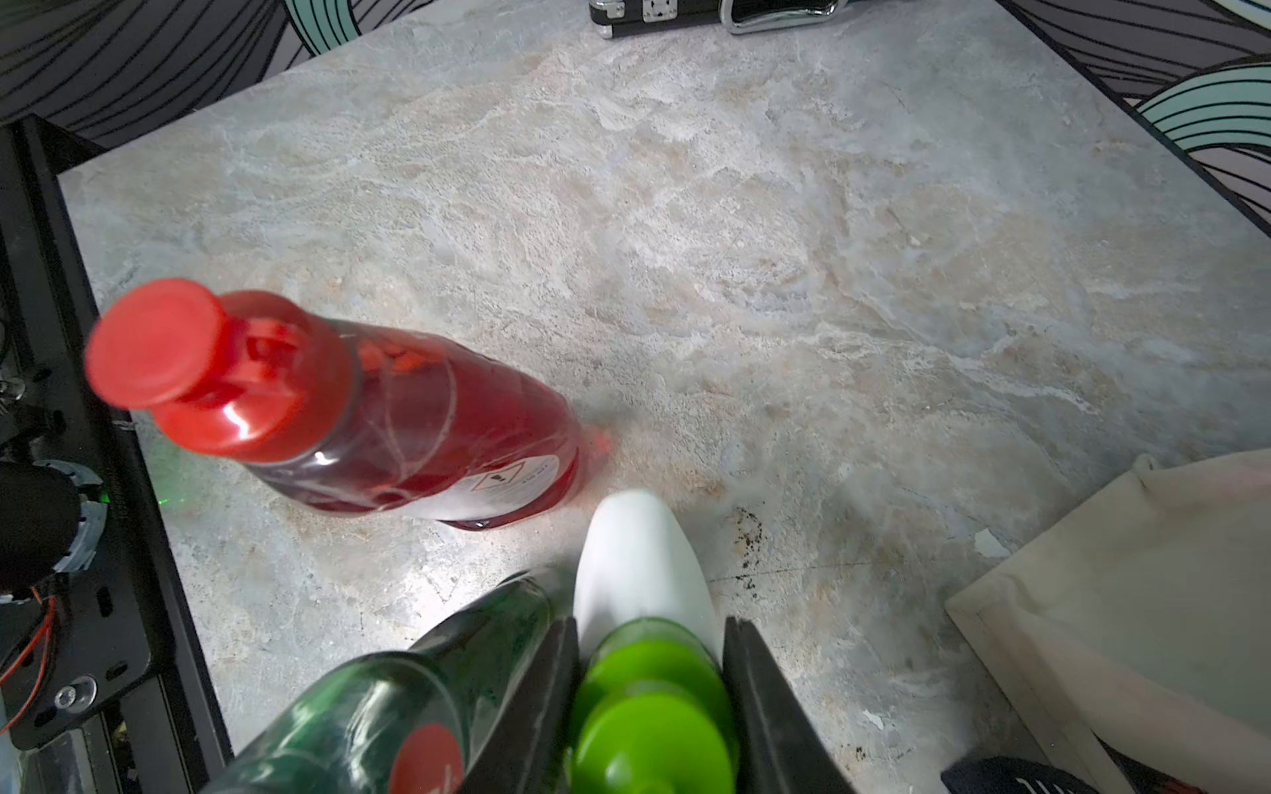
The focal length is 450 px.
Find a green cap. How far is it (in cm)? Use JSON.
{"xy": [651, 726], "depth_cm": 6.1}
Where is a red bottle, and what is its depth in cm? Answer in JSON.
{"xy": [368, 417], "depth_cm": 9.7}
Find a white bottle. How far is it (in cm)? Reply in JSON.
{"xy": [642, 577], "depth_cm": 10.0}
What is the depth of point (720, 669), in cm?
8.1
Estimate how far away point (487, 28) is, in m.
0.381
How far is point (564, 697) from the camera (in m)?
0.069
